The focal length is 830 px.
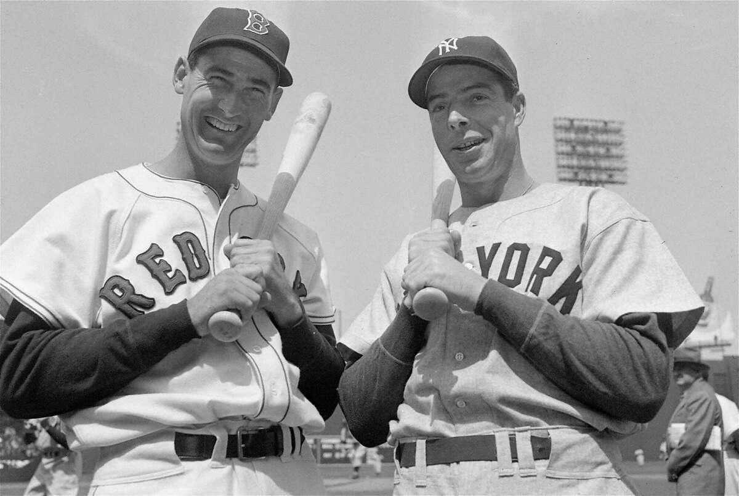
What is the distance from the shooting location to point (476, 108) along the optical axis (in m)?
2.83

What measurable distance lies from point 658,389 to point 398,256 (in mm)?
1041

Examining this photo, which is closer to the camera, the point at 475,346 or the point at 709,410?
the point at 475,346

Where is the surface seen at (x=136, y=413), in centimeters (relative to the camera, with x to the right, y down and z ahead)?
(-72, 51, 256)

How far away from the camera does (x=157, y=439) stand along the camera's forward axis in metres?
2.63

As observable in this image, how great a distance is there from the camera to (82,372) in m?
2.55

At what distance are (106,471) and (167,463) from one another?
0.21m

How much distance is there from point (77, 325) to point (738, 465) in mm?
6517

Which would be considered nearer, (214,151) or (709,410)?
(214,151)

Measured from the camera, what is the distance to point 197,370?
106 inches

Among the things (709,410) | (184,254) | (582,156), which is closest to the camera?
(184,254)

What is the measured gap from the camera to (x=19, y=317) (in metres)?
2.68

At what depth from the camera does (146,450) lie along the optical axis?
103 inches

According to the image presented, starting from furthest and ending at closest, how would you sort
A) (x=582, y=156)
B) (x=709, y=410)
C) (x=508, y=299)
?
(x=582, y=156), (x=709, y=410), (x=508, y=299)

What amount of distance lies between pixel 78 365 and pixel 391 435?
1014 mm

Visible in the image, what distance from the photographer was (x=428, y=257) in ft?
8.21

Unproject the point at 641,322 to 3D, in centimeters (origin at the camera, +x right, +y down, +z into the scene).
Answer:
(80, 22, 243)

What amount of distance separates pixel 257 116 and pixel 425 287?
40.9 inches

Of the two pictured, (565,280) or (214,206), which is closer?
(565,280)

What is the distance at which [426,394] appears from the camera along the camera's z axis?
103 inches

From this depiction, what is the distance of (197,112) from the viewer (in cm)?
297

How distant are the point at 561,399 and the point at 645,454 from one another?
30.0 m

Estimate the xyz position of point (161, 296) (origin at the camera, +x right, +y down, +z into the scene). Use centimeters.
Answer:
(-70, 16, 278)
